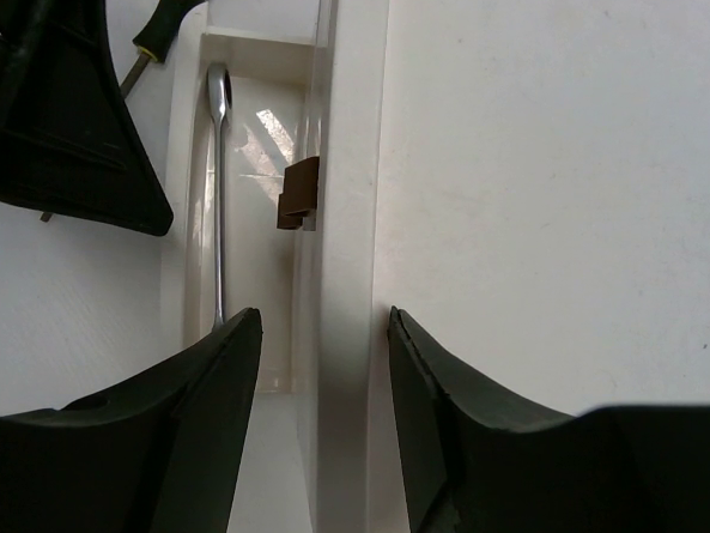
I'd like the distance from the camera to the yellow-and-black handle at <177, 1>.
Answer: 33.8 cm.
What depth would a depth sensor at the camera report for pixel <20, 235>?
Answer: 34.5 cm.
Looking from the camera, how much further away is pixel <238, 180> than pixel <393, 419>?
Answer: 22.1 cm.
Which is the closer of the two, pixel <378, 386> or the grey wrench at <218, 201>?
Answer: Pixel <378, 386>.
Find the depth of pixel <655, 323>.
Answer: 16.7 cm.
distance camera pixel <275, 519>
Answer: 38.1 cm.
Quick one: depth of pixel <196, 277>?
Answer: 36.8 cm.
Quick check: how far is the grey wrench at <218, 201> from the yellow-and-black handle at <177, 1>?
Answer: 14.8 cm.
